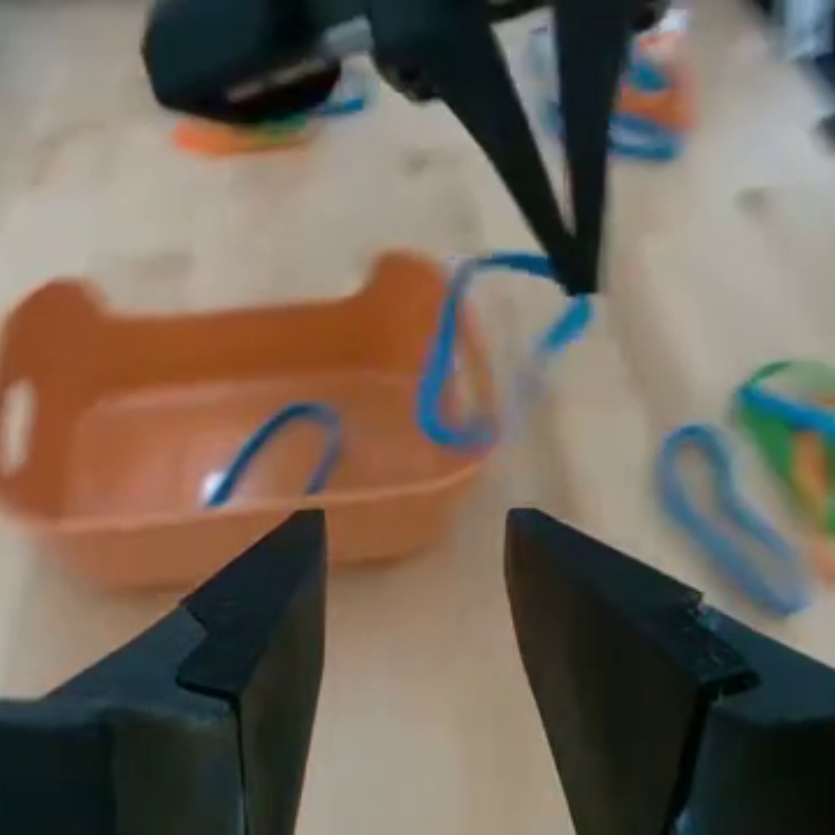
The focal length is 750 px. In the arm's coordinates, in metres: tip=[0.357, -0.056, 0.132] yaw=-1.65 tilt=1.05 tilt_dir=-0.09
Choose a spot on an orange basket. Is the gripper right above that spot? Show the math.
Orange basket: at (149, 390)
Going straight down, the gripper lands at: (377, 802)
Error right in the image: about -0.087 m
Error up in the image: about 0.144 m
Image right, in the arm's axes = (cos(yaw), sin(yaw)) = (cos(-1.65), sin(-1.65)) = (-0.079, -0.997)
Image up, in the arm's axes = (-sin(yaw), cos(yaw)) = (0.997, -0.079)
Move = error right * image right + error up * image up = -0.087 * (-0.079, -0.997) + 0.144 * (0.997, -0.079) = (0.150, 0.075) m
Target = tip + move = (0.357, -0.056) + (0.150, 0.075) = (0.507, 0.019) m
Distance to move = sqrt(0.150^2 + 0.075^2) = 0.168 m
Lined up (within 0.02 m)? 0.168 >= 0.02, so no
